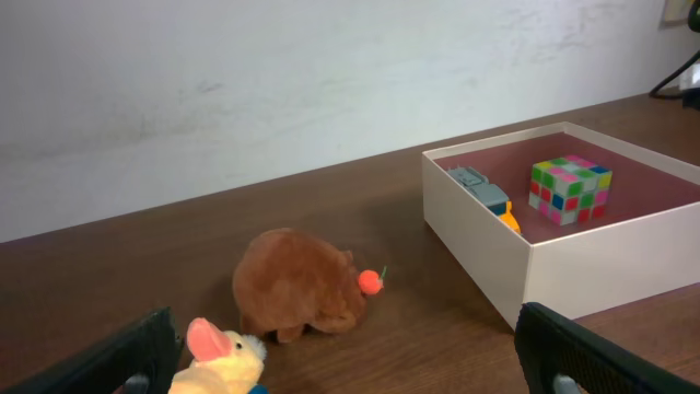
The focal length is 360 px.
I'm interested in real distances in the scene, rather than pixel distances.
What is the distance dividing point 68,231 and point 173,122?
24.0 cm

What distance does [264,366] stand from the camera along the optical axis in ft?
0.96

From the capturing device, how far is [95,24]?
0.46 m

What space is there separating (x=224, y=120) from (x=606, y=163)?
0.52 m

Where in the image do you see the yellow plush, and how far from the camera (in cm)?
(213, 356), 24.5 cm

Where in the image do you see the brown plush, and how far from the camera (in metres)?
[295, 286], 0.283 metres

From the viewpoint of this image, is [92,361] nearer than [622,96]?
Yes

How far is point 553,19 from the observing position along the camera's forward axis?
0.64 m

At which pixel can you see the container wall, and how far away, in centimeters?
(569,268), 25.8 centimeters

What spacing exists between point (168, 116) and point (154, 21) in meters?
0.13

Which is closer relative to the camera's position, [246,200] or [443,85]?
[246,200]

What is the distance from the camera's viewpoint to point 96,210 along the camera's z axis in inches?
22.10

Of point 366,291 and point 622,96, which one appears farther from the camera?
point 622,96

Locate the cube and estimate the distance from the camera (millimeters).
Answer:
(569, 188), 377 millimeters

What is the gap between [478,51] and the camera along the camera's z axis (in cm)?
62.5

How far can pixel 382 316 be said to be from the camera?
323mm

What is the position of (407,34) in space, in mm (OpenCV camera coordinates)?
(91, -267, 578)

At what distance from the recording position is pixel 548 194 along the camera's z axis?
40.5 centimetres

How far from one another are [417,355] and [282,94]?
43.5 cm

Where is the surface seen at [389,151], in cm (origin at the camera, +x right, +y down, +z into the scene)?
(7.1, -8.6, 66.1)

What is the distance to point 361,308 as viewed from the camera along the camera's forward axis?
11.99 inches
